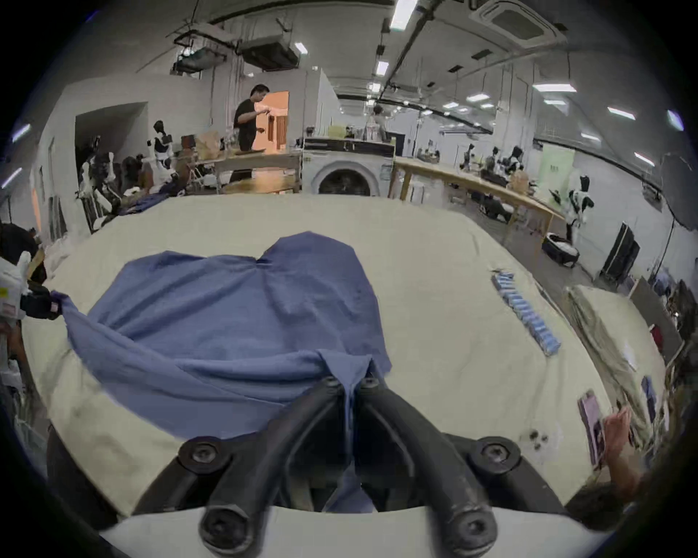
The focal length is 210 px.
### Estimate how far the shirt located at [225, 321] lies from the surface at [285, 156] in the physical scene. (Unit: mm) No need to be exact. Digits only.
1313

